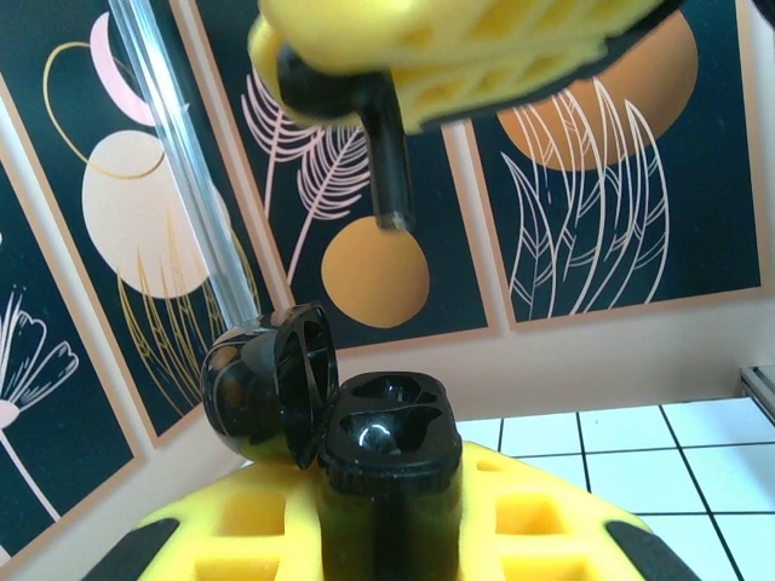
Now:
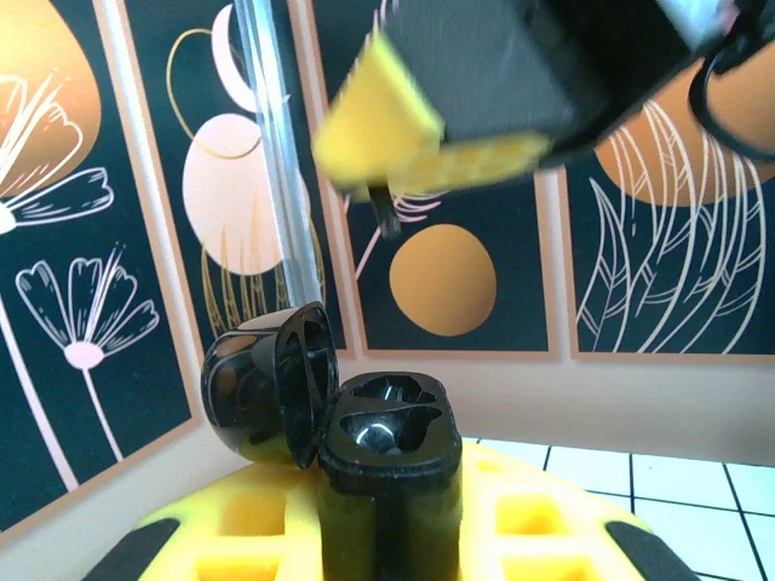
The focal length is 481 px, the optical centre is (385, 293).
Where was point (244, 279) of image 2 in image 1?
[169, 302]
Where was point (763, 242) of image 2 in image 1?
[665, 194]
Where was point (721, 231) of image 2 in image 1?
[627, 189]
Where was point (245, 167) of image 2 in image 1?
[152, 185]
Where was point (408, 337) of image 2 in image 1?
[350, 334]
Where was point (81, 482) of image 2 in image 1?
[14, 553]
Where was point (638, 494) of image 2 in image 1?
[588, 449]
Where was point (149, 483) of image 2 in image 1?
[95, 536]
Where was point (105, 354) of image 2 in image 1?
[21, 408]
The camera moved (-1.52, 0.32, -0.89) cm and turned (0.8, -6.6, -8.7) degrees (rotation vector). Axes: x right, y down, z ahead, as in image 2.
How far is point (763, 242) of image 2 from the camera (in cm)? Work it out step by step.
Match in image 1: (665, 194)
Lens distortion: small
Corrected for the turn = (665, 194) rotated by (-0.8, 6.6, 8.7) degrees = (757, 245)
Parallax in x = 757 - 763 = -6 px, too small to triangulate
Depth by eye ≈ 56.6 cm
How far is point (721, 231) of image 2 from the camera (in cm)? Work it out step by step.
Match in image 1: (627, 189)
Lens distortion: small
Corrected for the turn = (627, 189) rotated by (-0.8, 6.6, 8.7) degrees = (714, 234)
Parallax in x = 714 - 721 = -7 px, too small to triangulate
Depth by eye ≈ 58.3 cm
